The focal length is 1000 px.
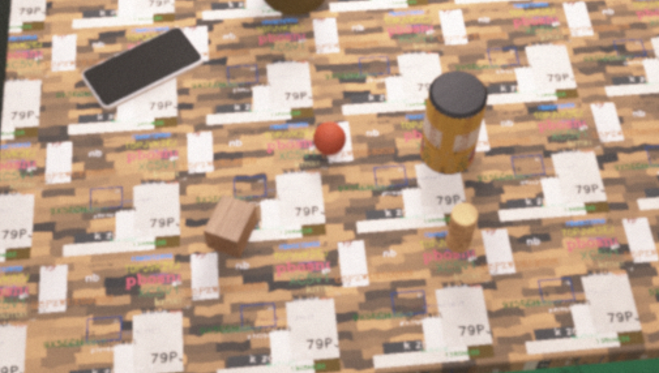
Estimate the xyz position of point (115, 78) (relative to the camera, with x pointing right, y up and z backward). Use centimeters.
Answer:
(-26.5, 13.3, -125.2)

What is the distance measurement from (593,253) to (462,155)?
18.7 centimetres

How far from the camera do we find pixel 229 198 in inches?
44.30

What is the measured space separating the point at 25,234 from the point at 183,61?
293 millimetres

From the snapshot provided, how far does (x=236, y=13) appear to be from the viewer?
131.9 cm

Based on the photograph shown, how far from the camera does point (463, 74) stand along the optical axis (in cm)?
111.4

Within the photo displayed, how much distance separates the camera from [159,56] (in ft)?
4.168

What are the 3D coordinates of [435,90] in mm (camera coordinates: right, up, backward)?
(116, 106, -1102)

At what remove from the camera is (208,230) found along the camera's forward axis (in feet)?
3.622

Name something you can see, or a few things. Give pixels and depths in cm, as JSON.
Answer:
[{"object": "ball", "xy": [329, 138], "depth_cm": 117.2}, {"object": "phone", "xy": [142, 68], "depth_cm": 126.0}, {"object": "can", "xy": [453, 121], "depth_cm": 109.4}]

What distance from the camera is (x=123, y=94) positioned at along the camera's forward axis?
1.239 m

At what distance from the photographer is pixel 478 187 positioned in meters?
1.180

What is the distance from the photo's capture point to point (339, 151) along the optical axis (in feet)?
3.903
